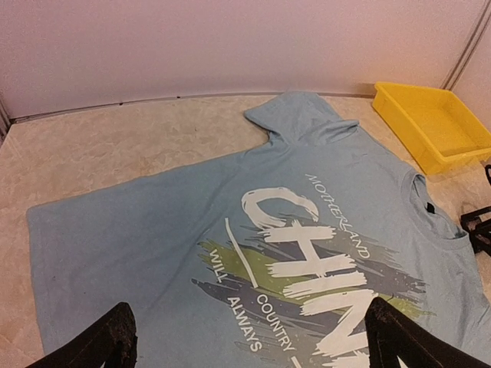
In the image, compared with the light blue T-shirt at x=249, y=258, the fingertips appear lower.
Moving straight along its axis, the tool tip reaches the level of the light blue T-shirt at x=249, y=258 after 18cm.
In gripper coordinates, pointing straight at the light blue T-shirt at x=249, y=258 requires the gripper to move down.
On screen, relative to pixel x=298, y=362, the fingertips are higher.
